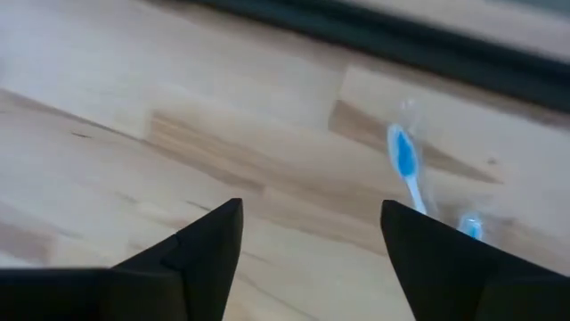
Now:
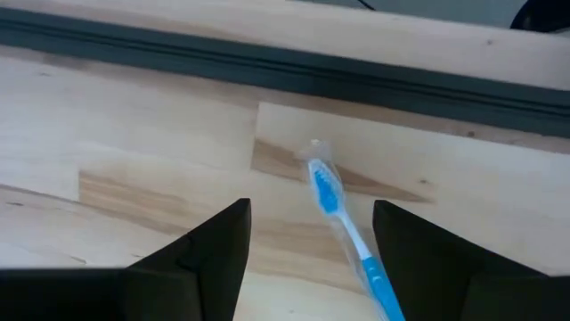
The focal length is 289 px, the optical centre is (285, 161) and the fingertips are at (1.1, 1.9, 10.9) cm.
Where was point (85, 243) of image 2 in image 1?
[142, 184]
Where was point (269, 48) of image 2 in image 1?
[371, 12]
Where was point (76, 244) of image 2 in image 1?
[133, 184]
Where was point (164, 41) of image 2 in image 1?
out of view
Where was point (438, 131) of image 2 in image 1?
[516, 115]
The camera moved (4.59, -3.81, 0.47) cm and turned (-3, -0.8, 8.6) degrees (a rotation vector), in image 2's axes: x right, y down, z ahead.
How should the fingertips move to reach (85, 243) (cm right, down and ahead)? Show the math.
Same point in image 1: (142, 184)
Lens distortion: small
With the camera's turn undone = (142, 184) rotated by (3, 0.8, -8.6) degrees = (151, 189)
Disparity in x = 151 - 85 = 66 px
Pixels from centre = 151 - 285 = -134 px
Depth = (focal length × move right - pixels from centre × move ahead) / disparity = (289 × 4.59 - (-134) × 0.47) / 66 = (1326.51 - (-62.98)) / 66 = 1389.49 / 66 = 21.1 cm
Right of the camera ≈ -14.8 cm
Down from the camera ≈ 6.1 cm
From the fingertips = (right, down, depth) - fingertips = (-14.8, 6.1, 21.1) - (1.1, 1.9, 10.9) = (-15.9, 4.2, 10.2) cm
Would the fingertips close on that exact spot? no
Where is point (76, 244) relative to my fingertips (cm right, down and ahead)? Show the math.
Same point in image 1: (133, 184)
Lens distortion: small
With the camera's turn undone = (133, 184) rotated by (3, 0.8, -8.6) degrees = (143, 191)
Disparity in x = 143 - 76 = 67 px
Pixels from centre = 143 - 285 = -142 px
Depth = (focal length × move right - pixels from centre × move ahead) / disparity = (289 × 4.59 - (-142) × 0.47) / 67 = (1326.51 - (-66.74)) / 67 = 1393.25 / 67 = 20.8 cm
Right of the camera ≈ -15.2 cm
Down from the camera ≈ 6.1 cm
From the fingertips = (right, down, depth) - fingertips = (-15.2, 6.1, 20.8) - (1.1, 1.9, 10.9) = (-16.3, 4.2, 9.9) cm
Would the fingertips close on that exact spot? no
